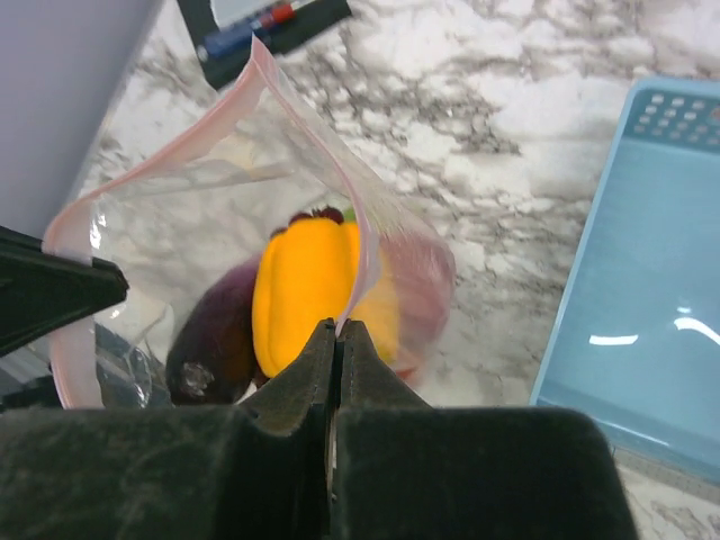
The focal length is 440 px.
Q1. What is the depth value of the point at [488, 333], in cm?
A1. Around 44 cm.

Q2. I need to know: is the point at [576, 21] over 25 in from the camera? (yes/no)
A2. No.

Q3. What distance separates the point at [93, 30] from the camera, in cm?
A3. The point at [93, 30] sits about 61 cm away.

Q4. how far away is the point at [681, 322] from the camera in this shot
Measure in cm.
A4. It's 39 cm away.

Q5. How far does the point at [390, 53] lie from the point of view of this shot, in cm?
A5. Estimated at 51 cm.

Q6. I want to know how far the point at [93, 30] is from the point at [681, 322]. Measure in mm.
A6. The distance is about 801 mm.

